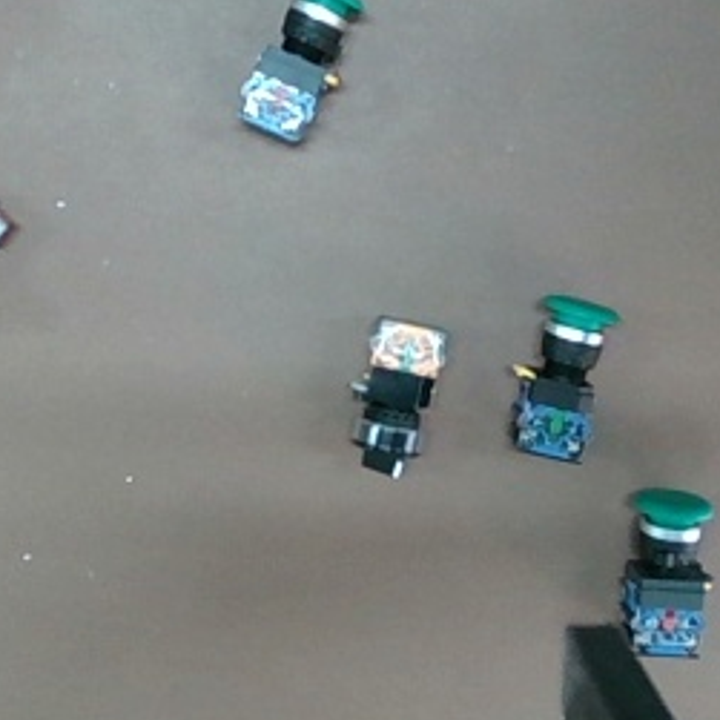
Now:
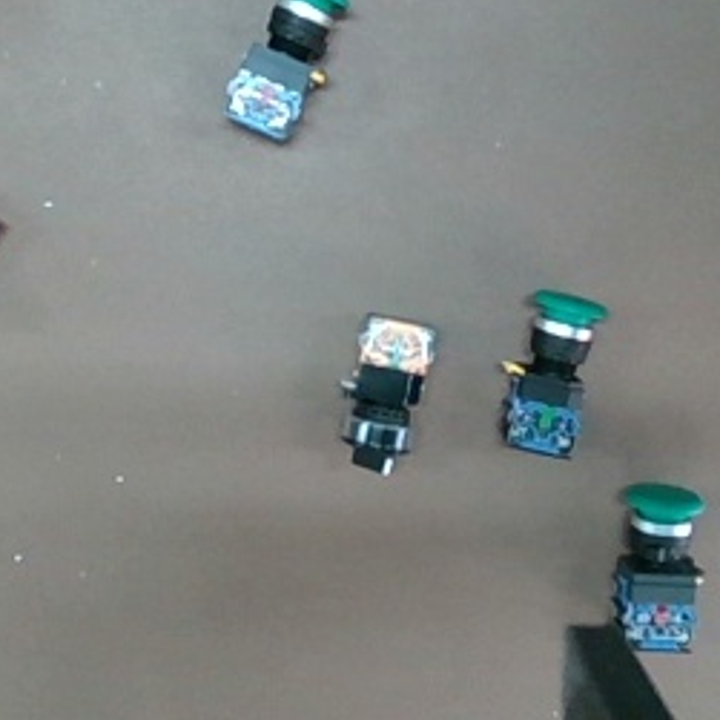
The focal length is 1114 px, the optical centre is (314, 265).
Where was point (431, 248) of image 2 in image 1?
[443, 251]
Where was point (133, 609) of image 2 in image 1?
[141, 609]
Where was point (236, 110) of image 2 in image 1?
[250, 112]
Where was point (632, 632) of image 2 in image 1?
[640, 637]
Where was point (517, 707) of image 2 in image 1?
[524, 710]
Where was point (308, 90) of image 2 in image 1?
[321, 92]
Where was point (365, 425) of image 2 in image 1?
[376, 428]
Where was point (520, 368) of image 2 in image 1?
[531, 372]
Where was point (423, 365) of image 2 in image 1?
[433, 369]
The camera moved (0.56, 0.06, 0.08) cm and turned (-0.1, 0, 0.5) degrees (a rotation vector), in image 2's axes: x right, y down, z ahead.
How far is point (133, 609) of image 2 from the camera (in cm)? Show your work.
Match in image 1: (141, 609)
Lens distortion: small
Corrected for the turn = (141, 609) rotated by (0.1, 0, -0.5) degrees = (144, 608)
Disparity in x = 144 - 133 = 11 px
Pixels from centre = 144 - 314 = -170 px
Depth = (focal length * move right - pixels from centre * move ahead) / disparity = (1114 * 0.56 - (-170) * 0.08) / 11 = (623.84 - (-13.6)) / 11 = 637.44 / 11 = 57.9 cm
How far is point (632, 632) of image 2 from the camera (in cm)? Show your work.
Match in image 1: (640, 637)
Lens distortion: small
Corrected for the turn = (640, 637) rotated by (0.1, 0, -0.5) degrees = (643, 632)
Disparity in x = 643 - 632 = 11 px
Pixels from centre = 643 - 314 = 329 px
Depth = (focal length * move right - pixels from centre * move ahead) / disparity = (1114 * 0.56 - 329 * 0.08) / 11 = (623.84 - 26.32) / 11 = 597.52 / 11 = 54.3 cm
